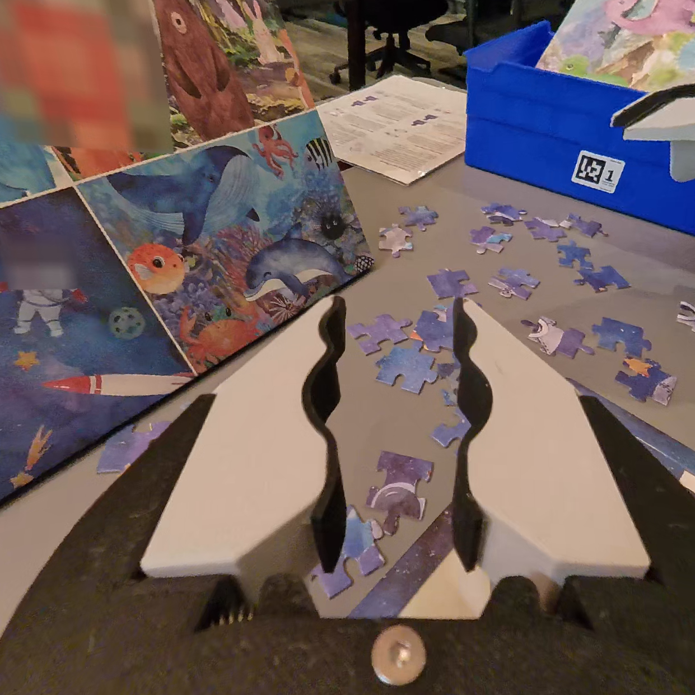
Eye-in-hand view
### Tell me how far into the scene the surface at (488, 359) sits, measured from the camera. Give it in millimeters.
102 millimeters.

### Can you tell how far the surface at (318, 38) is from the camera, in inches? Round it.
142 inches.

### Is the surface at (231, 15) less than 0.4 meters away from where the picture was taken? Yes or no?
Yes.

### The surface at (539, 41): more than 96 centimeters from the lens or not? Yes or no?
No.

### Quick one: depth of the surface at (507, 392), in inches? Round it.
4 inches.

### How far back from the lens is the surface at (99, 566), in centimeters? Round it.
7 centimeters.

